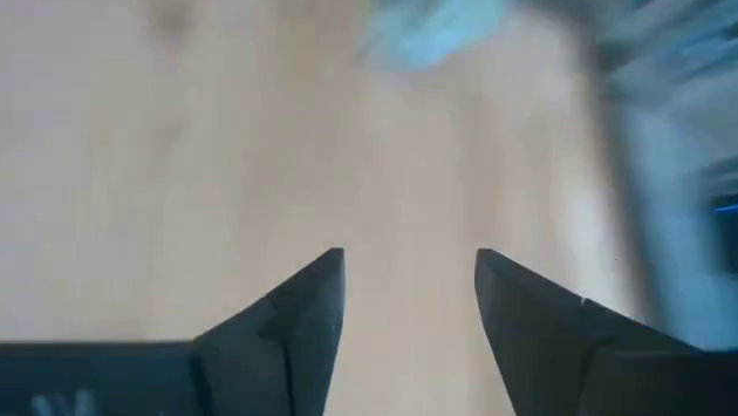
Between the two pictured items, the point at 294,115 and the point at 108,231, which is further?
the point at 294,115

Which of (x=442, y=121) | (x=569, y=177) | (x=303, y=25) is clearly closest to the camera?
(x=303, y=25)

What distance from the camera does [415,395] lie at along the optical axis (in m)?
0.275

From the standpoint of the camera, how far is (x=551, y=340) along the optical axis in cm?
6.8

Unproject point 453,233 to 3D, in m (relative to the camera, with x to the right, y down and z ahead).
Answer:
(0.074, 0.022, 0.332)

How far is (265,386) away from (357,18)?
0.362 m

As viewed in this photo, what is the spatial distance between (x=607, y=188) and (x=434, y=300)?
0.977ft

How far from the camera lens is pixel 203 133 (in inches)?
10.15

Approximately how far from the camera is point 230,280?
9.46 inches

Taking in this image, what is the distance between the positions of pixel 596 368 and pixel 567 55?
0.550m

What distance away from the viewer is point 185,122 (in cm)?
25.4

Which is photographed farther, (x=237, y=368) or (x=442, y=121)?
(x=442, y=121)

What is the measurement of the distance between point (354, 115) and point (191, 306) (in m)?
0.189

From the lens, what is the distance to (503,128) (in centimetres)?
40.2

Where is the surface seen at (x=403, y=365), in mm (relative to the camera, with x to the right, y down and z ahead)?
(25, 114, 277)

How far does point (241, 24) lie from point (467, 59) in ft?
0.767

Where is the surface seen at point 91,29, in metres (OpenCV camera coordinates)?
(-0.178, -0.115, 0.244)

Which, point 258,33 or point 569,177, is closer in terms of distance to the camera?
point 258,33

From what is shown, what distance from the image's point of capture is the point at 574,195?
426 millimetres

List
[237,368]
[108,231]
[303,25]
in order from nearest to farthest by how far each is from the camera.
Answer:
1. [237,368]
2. [108,231]
3. [303,25]

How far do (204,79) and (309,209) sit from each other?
0.387 ft

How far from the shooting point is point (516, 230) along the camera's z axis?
36.8 centimetres

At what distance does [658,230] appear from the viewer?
2.042m
